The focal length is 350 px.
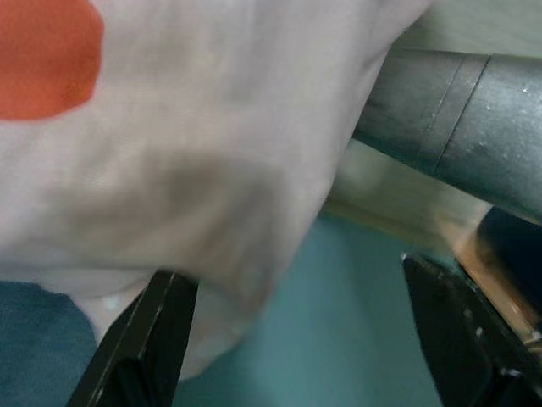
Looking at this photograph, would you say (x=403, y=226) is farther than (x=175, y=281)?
Yes

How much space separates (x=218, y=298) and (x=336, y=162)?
55 millimetres

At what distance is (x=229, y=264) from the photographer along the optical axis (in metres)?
0.097

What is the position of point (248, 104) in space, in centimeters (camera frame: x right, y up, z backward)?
(-0.6, 2.5, -8.7)

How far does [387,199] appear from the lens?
2.811 ft

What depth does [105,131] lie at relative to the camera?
77mm

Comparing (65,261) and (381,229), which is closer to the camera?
(65,261)

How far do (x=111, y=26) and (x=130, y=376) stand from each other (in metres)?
0.074

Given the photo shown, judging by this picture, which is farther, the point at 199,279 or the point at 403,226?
the point at 403,226

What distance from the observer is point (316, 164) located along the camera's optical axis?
10.1 centimetres

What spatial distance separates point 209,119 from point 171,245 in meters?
0.034

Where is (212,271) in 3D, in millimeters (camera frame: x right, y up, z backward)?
(-17, -19, -95)

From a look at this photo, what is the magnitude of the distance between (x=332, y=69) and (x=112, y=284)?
85mm

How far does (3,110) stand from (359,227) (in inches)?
33.76

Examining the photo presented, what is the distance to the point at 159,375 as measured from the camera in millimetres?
74

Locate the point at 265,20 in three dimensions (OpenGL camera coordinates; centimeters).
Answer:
(-0.2, 4.4, -8.3)

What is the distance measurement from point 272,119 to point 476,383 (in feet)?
0.250

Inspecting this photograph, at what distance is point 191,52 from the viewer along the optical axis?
0.078 m

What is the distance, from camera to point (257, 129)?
91 millimetres

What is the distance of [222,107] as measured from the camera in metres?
0.084

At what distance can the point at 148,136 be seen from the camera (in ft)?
0.262
